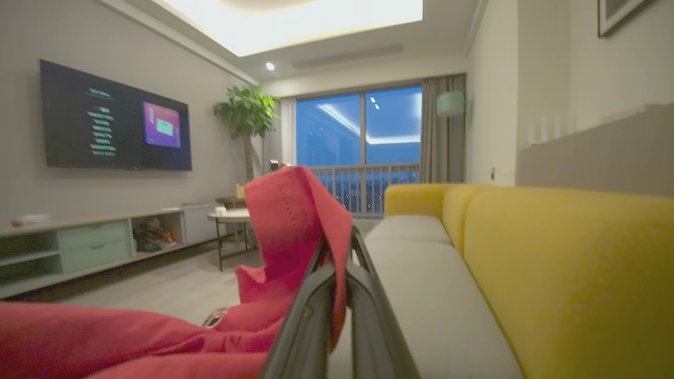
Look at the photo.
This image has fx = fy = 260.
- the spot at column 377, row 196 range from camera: 3.46 m
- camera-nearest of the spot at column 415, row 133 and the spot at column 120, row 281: the spot at column 120, row 281
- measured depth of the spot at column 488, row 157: 2.04 m
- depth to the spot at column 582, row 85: 1.23 m
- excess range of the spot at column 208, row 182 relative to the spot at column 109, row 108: 0.95 m
